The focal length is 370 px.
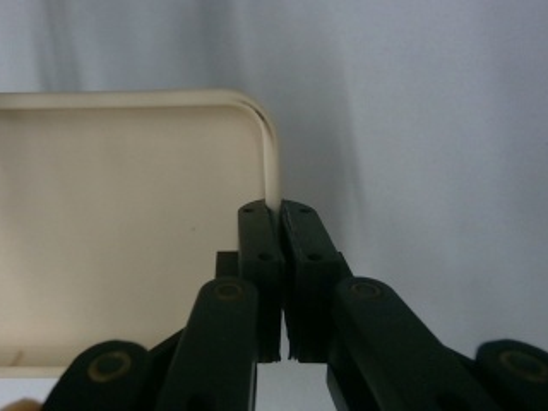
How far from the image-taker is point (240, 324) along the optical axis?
0.198 feet

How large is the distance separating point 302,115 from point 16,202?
4.30 inches

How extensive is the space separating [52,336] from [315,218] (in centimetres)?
10.9

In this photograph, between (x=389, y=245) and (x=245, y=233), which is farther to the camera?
(x=389, y=245)

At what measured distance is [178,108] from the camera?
0.105 meters

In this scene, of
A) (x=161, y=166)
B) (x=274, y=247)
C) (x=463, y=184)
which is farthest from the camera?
(x=463, y=184)

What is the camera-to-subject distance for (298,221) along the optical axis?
0.305 ft

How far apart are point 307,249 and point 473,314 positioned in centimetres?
9.1

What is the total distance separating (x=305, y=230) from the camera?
0.291ft

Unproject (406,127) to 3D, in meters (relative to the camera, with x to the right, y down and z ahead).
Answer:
(0.048, -0.028, 0.140)

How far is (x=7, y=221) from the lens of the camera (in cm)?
12.0

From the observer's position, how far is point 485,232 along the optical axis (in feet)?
0.444

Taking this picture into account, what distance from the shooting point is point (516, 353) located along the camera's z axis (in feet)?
0.191

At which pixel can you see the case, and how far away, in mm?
[77,238], 120 mm

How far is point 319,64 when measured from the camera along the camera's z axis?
5.78 inches

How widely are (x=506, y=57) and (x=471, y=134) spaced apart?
1.05 inches

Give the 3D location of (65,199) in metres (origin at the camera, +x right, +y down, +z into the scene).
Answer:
(-0.068, -0.002, 0.116)

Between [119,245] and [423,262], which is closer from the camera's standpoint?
[119,245]
